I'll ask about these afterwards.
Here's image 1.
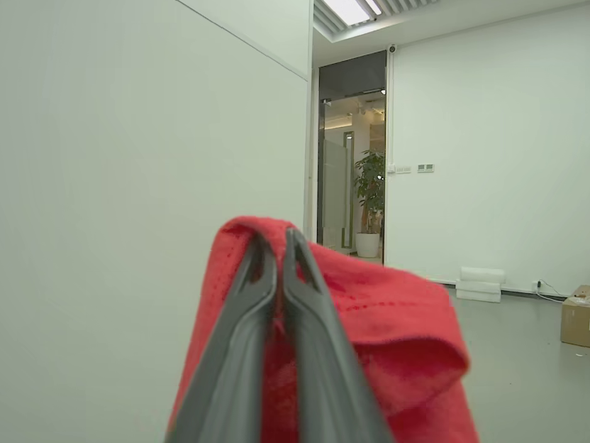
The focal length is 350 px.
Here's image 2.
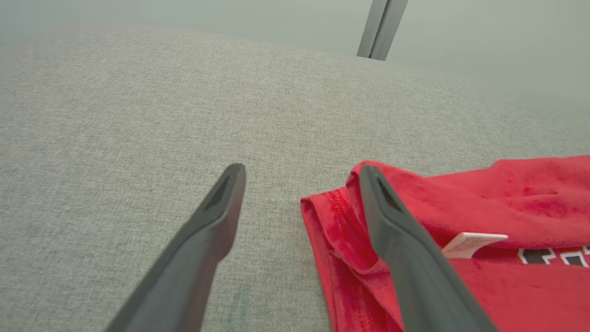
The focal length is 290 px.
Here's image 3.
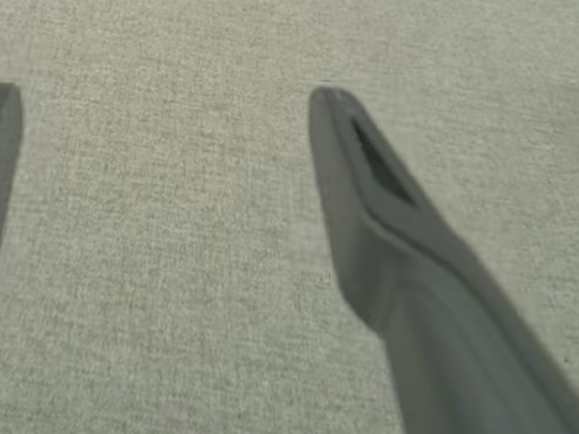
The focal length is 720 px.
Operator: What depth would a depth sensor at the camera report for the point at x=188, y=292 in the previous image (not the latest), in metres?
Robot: 0.07
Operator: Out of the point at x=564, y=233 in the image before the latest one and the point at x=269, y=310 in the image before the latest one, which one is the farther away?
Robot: point at x=564, y=233 in the image before the latest one
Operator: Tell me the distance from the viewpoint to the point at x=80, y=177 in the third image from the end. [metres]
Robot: 0.54
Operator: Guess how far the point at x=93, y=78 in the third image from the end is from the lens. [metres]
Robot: 0.55
